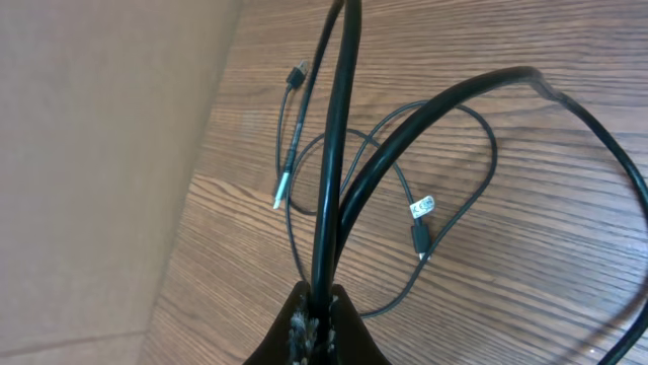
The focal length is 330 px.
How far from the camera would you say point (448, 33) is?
0.28 m

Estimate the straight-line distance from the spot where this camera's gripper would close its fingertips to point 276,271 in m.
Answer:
0.25

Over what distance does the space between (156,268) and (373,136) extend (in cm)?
35.3

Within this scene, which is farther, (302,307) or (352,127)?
(352,127)

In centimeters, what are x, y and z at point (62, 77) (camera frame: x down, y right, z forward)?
(-10.5, -26.1, 32.4)

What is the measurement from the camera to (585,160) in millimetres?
206

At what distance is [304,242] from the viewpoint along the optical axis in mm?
324

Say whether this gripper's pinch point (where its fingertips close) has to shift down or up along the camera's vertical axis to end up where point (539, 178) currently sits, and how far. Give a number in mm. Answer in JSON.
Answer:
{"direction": "up", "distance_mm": 37}

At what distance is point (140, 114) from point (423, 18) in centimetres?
33.2

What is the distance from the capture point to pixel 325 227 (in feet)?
0.27

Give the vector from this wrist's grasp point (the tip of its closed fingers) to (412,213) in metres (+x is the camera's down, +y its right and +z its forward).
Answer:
(-0.012, 0.065, 0.145)

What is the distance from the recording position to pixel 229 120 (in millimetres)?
432

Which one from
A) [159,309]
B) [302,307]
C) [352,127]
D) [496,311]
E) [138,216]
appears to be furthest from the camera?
[159,309]

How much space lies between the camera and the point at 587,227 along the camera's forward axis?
7.87 inches

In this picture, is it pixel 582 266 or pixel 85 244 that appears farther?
pixel 85 244

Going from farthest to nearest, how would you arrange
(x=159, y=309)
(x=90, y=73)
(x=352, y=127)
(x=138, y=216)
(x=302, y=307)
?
(x=159, y=309), (x=138, y=216), (x=90, y=73), (x=352, y=127), (x=302, y=307)

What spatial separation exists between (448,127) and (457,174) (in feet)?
0.13

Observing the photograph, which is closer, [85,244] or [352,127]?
[352,127]

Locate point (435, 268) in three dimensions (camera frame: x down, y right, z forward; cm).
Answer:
(6.4, 8.4, 24.8)

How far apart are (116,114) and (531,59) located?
1.348 feet

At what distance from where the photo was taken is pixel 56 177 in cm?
34.5

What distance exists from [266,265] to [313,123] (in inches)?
6.18

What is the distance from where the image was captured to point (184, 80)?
1.390 ft

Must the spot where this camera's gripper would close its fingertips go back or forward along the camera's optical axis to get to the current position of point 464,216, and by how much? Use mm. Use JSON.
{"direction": "forward", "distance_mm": 148}

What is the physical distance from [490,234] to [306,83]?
0.783 feet

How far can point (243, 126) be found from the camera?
0.41m

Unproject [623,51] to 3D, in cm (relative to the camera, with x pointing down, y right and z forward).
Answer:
(-8.3, 18.7, 20.5)
